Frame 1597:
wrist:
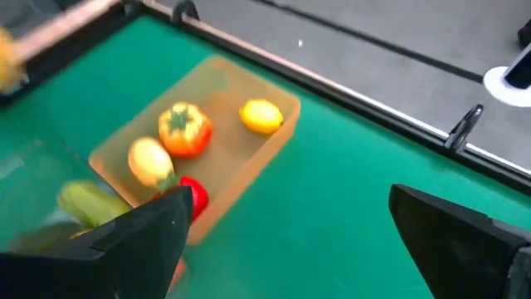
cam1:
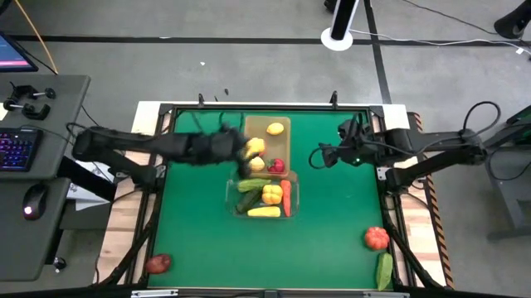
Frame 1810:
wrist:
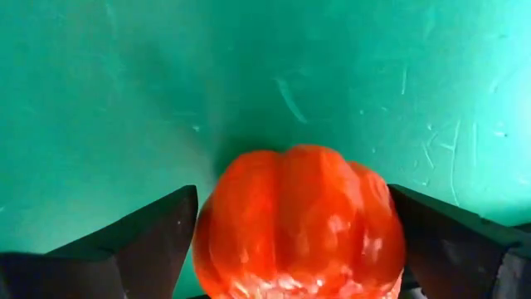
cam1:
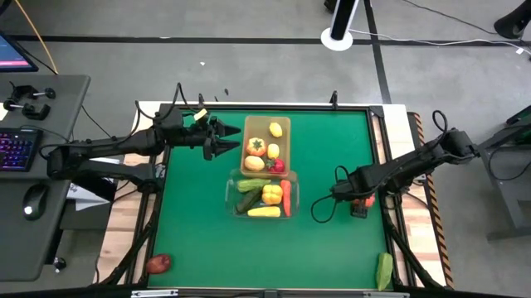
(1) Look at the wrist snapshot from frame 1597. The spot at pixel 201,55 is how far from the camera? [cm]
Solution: 55.7 cm
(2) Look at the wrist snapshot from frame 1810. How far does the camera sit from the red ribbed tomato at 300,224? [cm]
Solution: 7.8 cm
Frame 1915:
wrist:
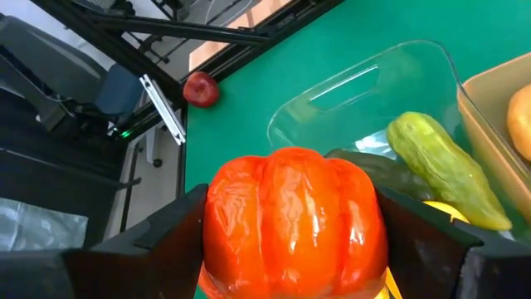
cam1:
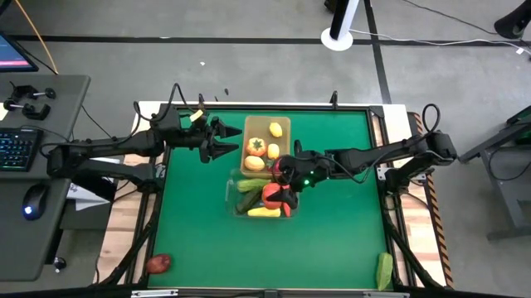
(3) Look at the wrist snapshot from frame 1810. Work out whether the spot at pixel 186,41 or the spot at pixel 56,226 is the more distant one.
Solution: the spot at pixel 56,226
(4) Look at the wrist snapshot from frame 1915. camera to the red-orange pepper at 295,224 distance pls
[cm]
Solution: 7.8 cm
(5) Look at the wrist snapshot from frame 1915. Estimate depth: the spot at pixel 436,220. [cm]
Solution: 7.3 cm
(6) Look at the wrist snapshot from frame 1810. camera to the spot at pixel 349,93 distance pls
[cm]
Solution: 11.8 cm
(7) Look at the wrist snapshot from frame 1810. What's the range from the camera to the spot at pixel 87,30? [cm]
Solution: 9.8 cm
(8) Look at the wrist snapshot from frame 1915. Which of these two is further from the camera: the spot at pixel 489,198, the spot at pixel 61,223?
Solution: the spot at pixel 61,223
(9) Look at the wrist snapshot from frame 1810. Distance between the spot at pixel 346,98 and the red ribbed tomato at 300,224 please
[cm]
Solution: 6.5 cm
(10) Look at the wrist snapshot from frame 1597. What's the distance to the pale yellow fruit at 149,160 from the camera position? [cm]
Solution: 37.2 cm
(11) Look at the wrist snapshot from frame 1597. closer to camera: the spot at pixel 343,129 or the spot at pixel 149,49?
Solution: the spot at pixel 343,129
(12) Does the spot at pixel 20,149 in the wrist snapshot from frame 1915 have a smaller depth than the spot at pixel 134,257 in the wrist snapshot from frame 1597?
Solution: no
